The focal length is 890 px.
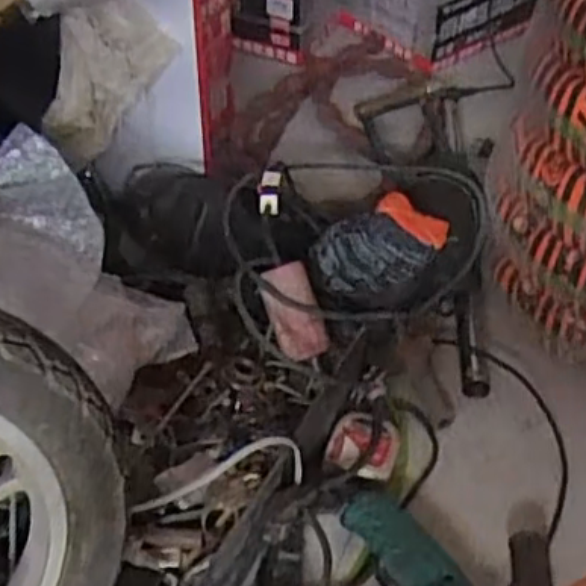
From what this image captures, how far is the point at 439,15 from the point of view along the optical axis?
4.416ft

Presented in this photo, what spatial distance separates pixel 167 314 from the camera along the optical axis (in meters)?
0.83

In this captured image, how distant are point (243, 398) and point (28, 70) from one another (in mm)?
394

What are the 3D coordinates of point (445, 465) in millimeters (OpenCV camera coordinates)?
(149, 167, 863)

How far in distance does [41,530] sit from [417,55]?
3.264 feet

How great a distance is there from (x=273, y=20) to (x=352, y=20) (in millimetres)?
142

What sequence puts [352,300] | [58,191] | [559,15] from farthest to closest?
1. [352,300]
2. [559,15]
3. [58,191]

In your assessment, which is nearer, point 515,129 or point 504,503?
point 504,503

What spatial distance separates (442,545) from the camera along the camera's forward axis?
79.3 cm

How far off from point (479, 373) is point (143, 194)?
40.1 cm

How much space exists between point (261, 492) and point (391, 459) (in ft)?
0.54

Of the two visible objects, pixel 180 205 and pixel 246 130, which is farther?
pixel 246 130

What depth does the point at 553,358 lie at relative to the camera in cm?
94.8

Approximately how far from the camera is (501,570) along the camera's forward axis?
0.78 m

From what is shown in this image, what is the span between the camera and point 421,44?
1357mm

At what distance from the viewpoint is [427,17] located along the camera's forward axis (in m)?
1.34

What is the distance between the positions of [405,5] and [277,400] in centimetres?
80.2

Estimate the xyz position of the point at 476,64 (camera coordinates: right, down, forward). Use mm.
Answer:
(299, -374, 1416)

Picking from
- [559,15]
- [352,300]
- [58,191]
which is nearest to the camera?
[58,191]

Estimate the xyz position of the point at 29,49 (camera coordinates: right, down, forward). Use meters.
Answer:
(-0.258, -0.241, 0.892)

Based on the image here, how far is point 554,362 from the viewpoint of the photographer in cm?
94.6

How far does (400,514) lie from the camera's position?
79.4 centimetres

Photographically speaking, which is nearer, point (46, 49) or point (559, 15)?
point (559, 15)
